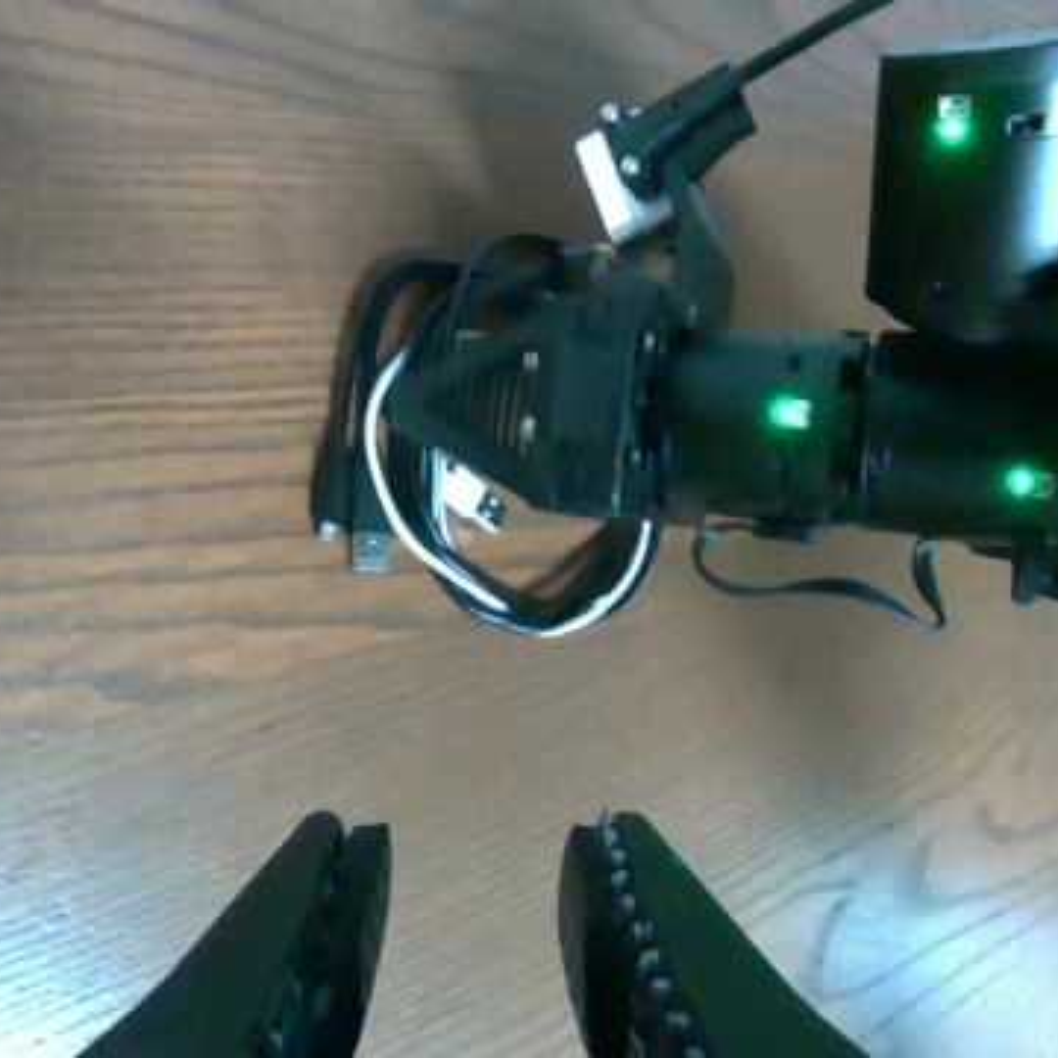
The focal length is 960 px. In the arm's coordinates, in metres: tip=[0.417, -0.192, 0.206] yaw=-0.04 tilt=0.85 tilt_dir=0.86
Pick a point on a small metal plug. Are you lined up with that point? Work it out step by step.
Small metal plug: pixel (374, 551)
Going straight down, the gripper lands at: (30, 755)
Gap right in the image ≈ 0.104 m
Gap up in the image ≈ 0.068 m
Image right, in the arm's axes = (cos(yaw), sin(yaw)) = (cos(-0.04), sin(-0.04)) = (0.999, -0.040)
Image up, in the arm's axes = (-sin(yaw), cos(yaw)) = (0.040, 0.999)
Move = gap right × image right + gap up × image up = 0.104 × (0.999, -0.040) + 0.068 × (0.040, 0.999) = (0.107, 0.064) m
Goal = tip + move = (0.417, -0.192) + (0.107, 0.064) = (0.524, -0.128) m
Distance to move = √(0.107² + 0.064²) = 0.125 m
Lined up (within 0.02 m)? 0.125 ≥ 0.02, so no
